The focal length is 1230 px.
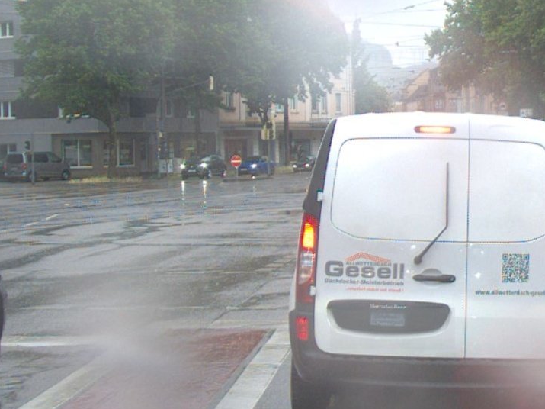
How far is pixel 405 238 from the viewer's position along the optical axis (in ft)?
22.4

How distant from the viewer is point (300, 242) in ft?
22.7

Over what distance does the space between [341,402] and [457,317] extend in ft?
2.54

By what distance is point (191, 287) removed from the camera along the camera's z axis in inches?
273

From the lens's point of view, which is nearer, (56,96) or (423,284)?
(423,284)

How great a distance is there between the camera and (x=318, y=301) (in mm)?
6929

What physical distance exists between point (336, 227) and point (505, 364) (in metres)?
1.19

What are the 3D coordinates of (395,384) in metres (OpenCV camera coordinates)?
(0.67, 0.94, 6.78)

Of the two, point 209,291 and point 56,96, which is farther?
point 56,96

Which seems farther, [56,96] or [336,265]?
[56,96]

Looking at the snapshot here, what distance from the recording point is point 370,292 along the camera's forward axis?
22.5 ft

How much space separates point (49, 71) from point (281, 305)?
73838mm

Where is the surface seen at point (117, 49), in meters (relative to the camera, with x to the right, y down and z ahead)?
(-9.57, -9.25, 79.04)

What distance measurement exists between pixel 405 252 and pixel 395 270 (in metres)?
0.11

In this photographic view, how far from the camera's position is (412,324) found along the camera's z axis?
6.81 m

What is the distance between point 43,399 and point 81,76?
236 ft

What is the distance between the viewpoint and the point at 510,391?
22.3ft

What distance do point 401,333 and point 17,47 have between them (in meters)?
78.2

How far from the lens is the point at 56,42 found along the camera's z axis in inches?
3128

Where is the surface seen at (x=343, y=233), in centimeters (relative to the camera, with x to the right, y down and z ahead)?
(40, 15, 688)

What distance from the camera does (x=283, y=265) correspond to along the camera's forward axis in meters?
6.88
